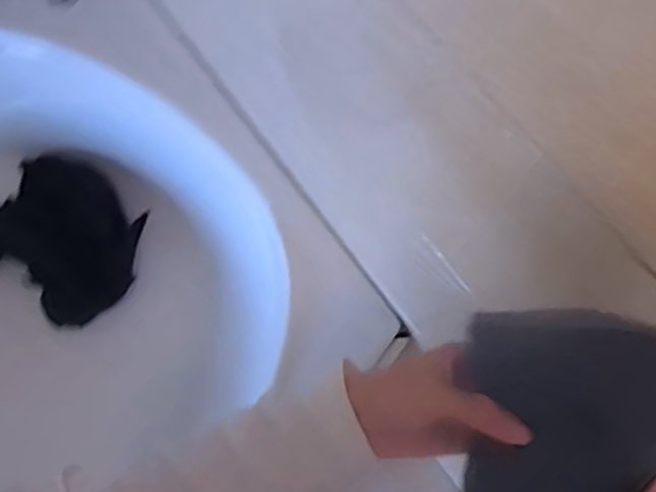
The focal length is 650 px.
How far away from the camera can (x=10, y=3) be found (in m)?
1.223

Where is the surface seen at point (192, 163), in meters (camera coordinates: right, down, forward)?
(-0.295, -0.181, 1.397)

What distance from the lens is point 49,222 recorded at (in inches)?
55.92

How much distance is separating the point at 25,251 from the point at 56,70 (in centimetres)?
41.5

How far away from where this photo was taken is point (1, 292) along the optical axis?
1395mm

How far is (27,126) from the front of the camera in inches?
51.54

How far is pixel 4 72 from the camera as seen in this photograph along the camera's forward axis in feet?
4.070

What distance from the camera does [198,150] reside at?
1.390 meters

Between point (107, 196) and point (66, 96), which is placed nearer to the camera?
point (66, 96)

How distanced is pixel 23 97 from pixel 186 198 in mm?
385

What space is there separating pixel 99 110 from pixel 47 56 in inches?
5.40

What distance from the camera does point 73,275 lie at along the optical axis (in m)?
1.405

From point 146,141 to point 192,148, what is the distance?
9.7 centimetres

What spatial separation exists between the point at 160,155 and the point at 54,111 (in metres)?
0.227

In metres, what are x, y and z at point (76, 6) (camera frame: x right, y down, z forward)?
(-0.491, -0.468, 1.243)

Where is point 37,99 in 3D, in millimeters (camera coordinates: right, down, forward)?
(-586, -296, 1278)

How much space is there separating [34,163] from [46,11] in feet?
1.129

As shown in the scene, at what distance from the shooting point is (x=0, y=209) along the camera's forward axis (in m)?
1.374

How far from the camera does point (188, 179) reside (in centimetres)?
140.8

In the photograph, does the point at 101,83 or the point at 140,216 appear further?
the point at 140,216
